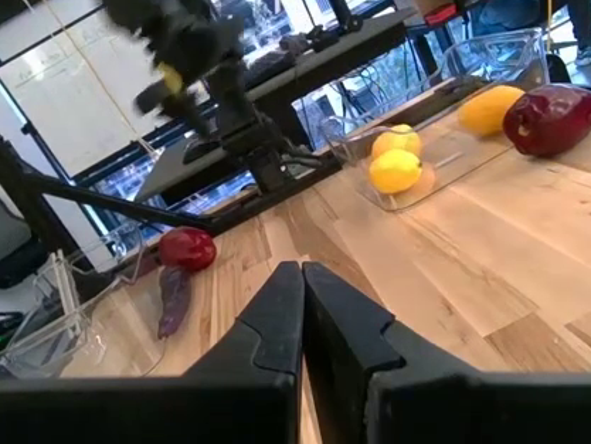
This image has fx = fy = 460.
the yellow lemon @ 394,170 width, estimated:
5.9 cm
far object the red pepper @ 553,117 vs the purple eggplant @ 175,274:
The purple eggplant
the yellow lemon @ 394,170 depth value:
53.8 cm
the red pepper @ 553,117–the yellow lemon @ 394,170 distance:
16.6 cm
